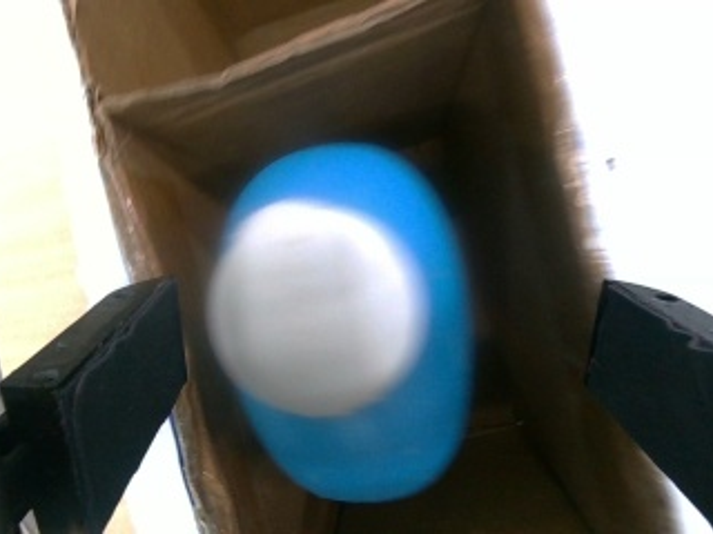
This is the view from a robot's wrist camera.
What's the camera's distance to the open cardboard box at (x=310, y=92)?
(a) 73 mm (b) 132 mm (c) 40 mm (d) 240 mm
b
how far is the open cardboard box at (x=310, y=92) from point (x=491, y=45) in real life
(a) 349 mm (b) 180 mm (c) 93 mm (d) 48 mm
d
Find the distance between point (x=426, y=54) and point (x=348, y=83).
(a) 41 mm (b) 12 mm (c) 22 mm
c
